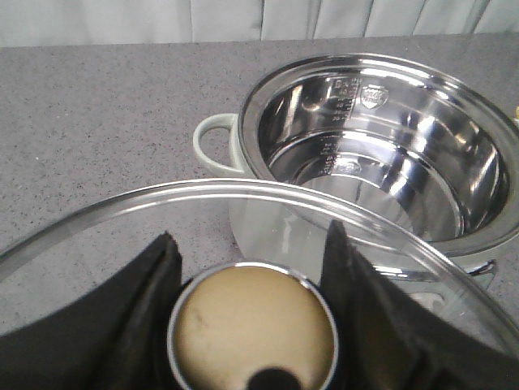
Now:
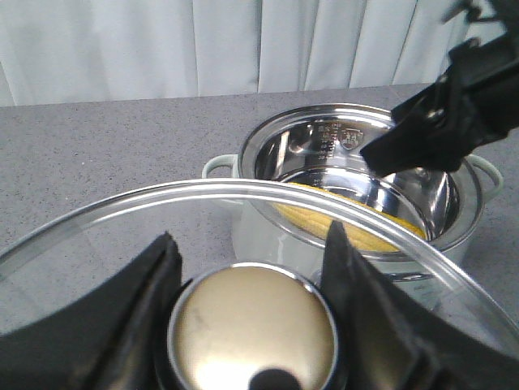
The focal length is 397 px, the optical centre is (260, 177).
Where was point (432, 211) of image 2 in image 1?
[472, 192]
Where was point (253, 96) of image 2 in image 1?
[255, 43]
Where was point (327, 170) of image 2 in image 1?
[343, 133]
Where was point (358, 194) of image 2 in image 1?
[378, 163]
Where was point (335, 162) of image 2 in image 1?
[353, 124]
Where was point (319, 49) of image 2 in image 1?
out of view
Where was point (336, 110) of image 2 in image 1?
[357, 62]
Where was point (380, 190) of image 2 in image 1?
[406, 160]
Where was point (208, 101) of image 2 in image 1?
[203, 48]
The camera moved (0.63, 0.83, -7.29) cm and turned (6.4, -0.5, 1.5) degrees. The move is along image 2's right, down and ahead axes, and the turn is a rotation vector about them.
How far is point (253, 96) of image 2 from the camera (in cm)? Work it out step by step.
In image 1: (255, 43)
Lens distortion: small
Without the rotation = (255, 43) rotated by (-6.4, 0.5, -1.5) degrees = (256, 91)
Shift in y = 91 - 96 = -5 px, too small to triangulate
Estimated depth ≈ 76.8 cm
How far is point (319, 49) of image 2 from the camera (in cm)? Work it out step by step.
In image 1: out of view, so can't triangulate
Estimated depth ≈ 74.3 cm
